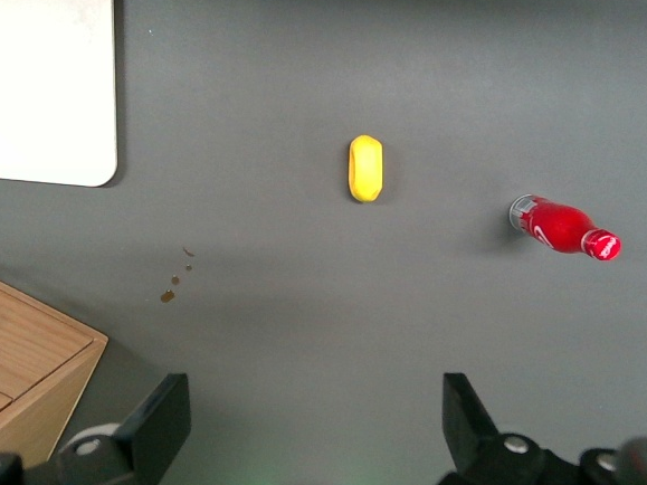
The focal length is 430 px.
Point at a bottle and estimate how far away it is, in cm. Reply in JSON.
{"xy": [562, 227], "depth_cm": 45.8}
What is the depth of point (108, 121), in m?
0.55
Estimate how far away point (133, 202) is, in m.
0.57
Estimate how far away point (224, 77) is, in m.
0.54
